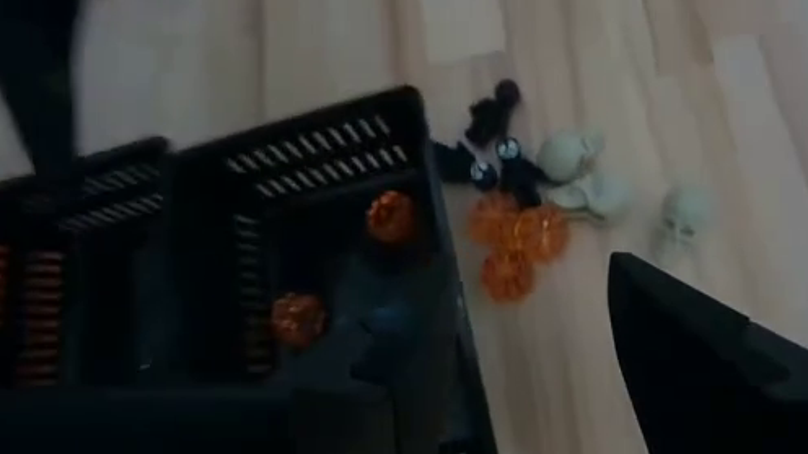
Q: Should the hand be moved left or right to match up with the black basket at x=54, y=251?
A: Left
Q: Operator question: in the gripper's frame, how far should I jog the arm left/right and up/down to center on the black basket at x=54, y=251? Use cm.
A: Left by 22.7 cm, then down by 6.7 cm
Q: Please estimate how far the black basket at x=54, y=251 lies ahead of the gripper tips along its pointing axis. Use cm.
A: 14.1 cm
